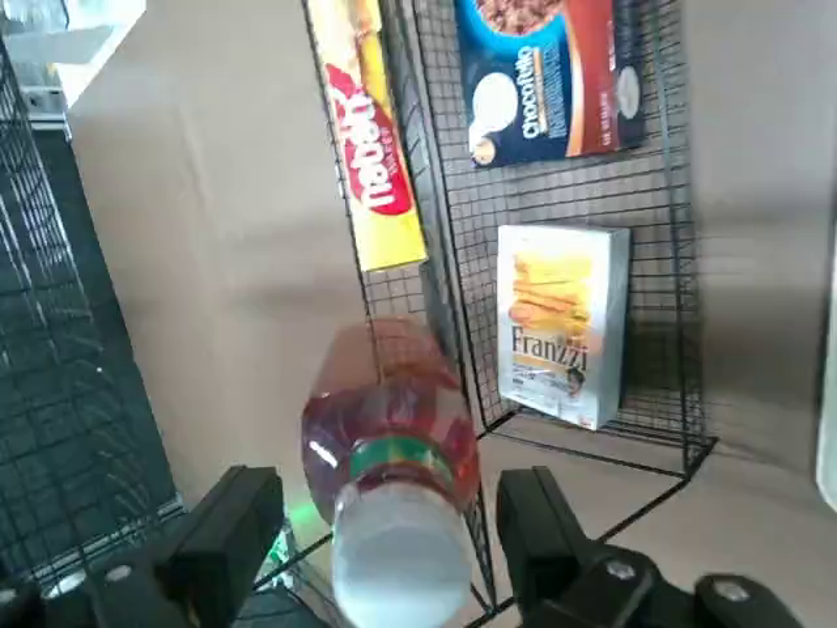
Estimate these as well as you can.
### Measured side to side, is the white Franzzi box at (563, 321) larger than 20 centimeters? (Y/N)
N

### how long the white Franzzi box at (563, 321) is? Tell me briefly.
The longest side of the white Franzzi box at (563, 321) is approximately 15.7 centimeters.

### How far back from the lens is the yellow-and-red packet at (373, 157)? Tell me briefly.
The camera sees the yellow-and-red packet at (373, 157) at a depth of 25.8 centimeters.

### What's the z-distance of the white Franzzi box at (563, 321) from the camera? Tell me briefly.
In camera coordinates, the white Franzzi box at (563, 321) has a depth of 39.3 centimeters.

